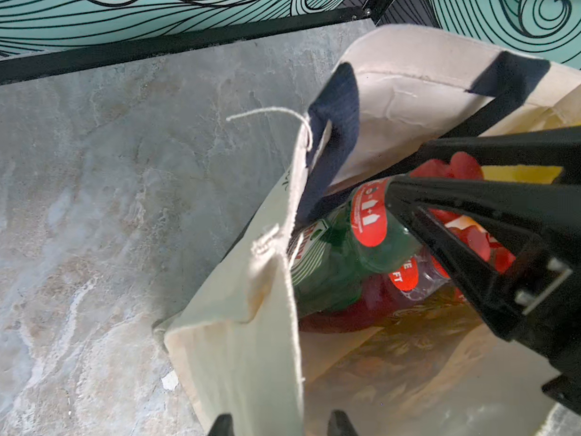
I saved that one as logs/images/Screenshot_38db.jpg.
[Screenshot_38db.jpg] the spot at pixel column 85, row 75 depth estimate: 13.4 inches.
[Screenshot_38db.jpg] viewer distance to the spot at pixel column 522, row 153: 5.9 inches.
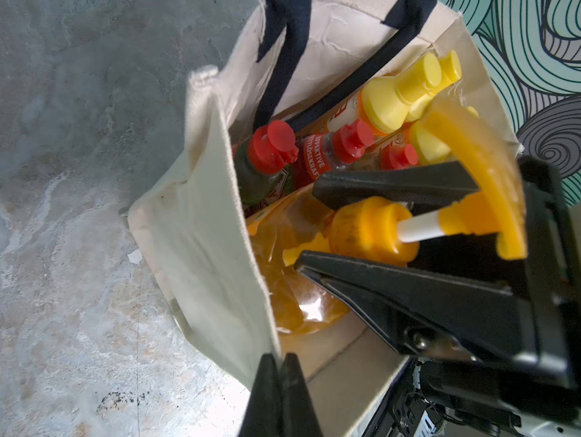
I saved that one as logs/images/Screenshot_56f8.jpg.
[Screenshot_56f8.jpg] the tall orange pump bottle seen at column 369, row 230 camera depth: 4.4 inches.
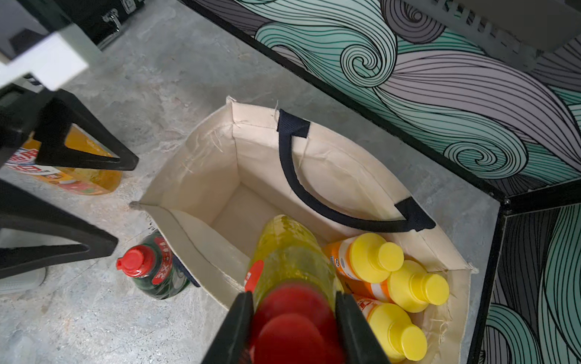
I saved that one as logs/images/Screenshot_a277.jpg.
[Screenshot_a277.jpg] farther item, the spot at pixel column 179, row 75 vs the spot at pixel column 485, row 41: The spot at pixel column 179, row 75.
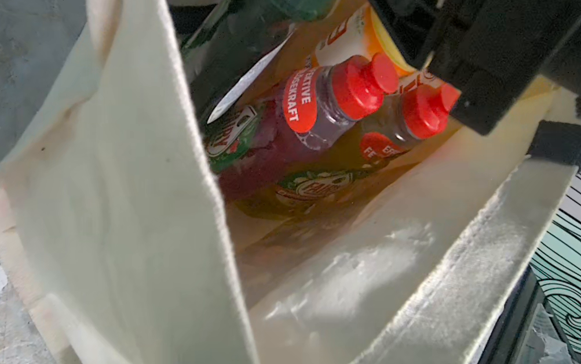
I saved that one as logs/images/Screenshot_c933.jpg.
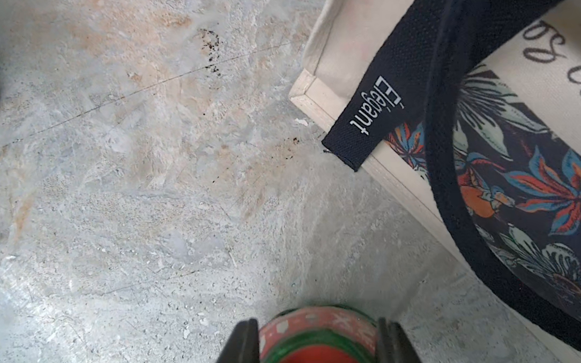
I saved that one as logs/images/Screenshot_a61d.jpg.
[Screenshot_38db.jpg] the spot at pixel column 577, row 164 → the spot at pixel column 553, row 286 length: 2.3 inches.
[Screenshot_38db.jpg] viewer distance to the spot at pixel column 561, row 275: 4.5 inches.
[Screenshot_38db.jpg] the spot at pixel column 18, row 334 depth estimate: 9.6 inches.
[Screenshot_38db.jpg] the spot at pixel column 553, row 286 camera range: 4.6 inches.
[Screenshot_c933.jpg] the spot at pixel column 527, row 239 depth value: 7.5 inches.
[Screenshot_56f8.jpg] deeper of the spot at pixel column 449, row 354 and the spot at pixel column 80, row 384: The spot at pixel column 80, row 384.
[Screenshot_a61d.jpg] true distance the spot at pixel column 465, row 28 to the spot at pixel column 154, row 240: 9.8 inches.
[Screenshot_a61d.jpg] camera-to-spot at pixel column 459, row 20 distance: 4.3 inches.
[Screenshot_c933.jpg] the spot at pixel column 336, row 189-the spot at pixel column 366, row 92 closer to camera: The spot at pixel column 366, row 92.
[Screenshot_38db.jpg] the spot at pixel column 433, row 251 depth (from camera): 6.2 inches.
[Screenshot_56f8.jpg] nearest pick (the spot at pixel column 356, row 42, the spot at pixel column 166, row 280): The spot at pixel column 356, row 42.
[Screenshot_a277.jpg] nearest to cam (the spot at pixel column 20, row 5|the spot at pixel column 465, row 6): The spot at pixel column 20, row 5.
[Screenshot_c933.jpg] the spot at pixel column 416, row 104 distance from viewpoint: 9.5 inches.
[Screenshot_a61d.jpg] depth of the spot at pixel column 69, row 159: 11.3 inches.
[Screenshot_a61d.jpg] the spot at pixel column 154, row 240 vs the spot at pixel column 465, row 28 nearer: The spot at pixel column 465, row 28.
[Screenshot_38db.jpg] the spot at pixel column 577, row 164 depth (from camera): 5.5 inches.
